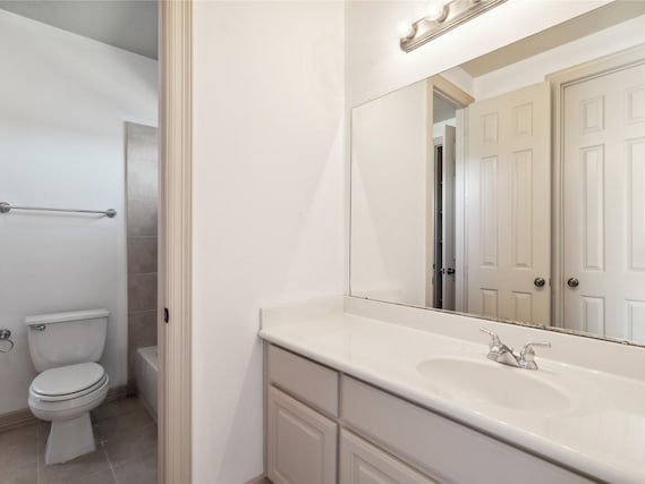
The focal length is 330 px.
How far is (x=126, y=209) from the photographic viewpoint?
231 cm

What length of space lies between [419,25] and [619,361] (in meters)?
1.36

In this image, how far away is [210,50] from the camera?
1.26m

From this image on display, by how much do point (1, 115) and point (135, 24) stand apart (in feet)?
3.13

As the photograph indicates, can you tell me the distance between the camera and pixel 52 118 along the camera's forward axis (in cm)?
206

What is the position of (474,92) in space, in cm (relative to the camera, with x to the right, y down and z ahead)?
(57, -56, 126)

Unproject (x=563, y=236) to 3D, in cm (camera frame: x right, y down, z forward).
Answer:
(75, -2, 105)

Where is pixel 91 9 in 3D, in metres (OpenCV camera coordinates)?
(-1.38, -1.38, 1.95)

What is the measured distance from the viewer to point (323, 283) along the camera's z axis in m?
1.63

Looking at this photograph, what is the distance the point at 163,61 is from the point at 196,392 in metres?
1.21

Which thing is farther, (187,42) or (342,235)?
(342,235)

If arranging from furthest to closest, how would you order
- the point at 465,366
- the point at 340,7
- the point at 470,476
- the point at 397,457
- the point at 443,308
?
the point at 340,7
the point at 443,308
the point at 465,366
the point at 397,457
the point at 470,476

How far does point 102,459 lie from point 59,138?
1895mm

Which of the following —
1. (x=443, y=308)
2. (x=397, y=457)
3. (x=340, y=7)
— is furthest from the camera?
(x=340, y=7)

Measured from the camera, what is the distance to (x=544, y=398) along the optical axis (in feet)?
2.94

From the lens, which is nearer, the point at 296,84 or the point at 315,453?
the point at 315,453

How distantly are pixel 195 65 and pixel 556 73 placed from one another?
123 cm

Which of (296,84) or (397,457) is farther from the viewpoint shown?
(296,84)

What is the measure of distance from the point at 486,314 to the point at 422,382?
51 cm

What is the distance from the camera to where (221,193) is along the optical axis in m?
1.28

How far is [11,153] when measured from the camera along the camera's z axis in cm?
193

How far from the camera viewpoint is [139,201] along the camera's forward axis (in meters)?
2.37

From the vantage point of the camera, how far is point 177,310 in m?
1.17
